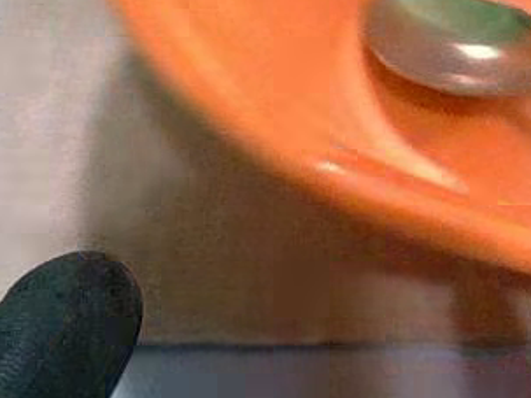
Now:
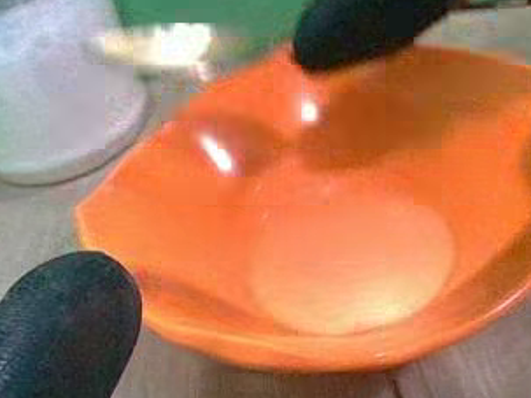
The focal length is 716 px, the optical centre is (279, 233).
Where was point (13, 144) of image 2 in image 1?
out of view
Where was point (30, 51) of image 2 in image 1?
out of view
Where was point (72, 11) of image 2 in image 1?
out of view
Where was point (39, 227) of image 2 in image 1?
out of view
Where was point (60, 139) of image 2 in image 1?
out of view
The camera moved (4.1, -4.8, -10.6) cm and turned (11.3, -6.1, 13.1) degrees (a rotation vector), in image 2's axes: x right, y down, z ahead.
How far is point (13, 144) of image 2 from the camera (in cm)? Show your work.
Match in image 1: out of view, so can't triangulate
Depth by eye ≈ 36.6 cm
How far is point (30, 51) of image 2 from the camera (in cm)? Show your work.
Match in image 1: out of view, so can't triangulate
Depth by eye ≈ 34.0 cm
